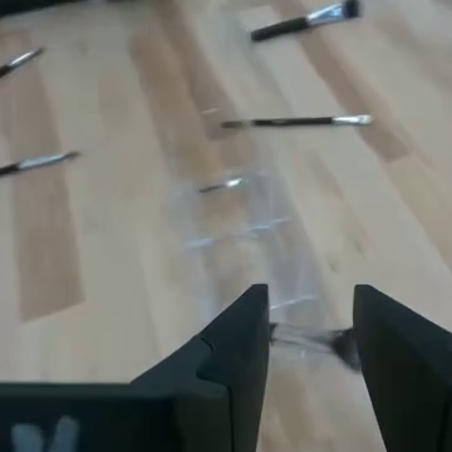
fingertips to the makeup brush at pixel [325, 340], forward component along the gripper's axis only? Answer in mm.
Approx. 140 mm.
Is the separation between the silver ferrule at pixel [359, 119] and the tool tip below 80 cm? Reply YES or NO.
YES.
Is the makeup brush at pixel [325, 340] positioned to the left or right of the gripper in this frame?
Right.
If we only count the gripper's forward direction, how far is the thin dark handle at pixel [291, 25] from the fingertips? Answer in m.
Approx. 0.411 m.
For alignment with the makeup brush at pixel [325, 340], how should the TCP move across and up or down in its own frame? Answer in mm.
Right: 26 mm, down: 116 mm.
